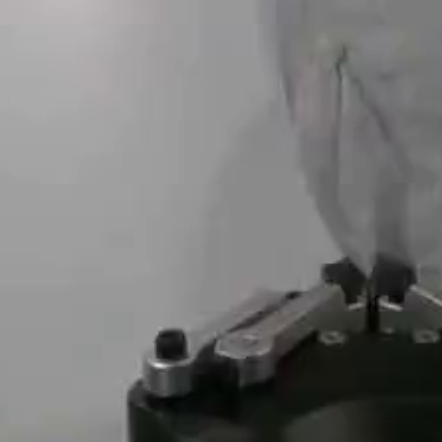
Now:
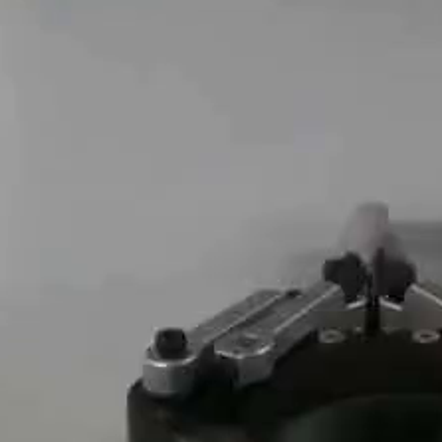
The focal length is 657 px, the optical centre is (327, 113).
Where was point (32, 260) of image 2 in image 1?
out of view
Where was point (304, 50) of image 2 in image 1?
out of view
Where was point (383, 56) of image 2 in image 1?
out of view
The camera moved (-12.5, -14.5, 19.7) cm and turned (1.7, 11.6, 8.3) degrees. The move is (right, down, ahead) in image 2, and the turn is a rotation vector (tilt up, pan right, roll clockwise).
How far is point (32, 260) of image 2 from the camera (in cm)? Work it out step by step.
In image 1: out of view, so can't triangulate
Estimated depth ≈ 21.6 cm
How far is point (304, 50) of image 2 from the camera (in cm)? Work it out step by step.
In image 1: out of view, so can't triangulate
Estimated depth ≈ 35.6 cm
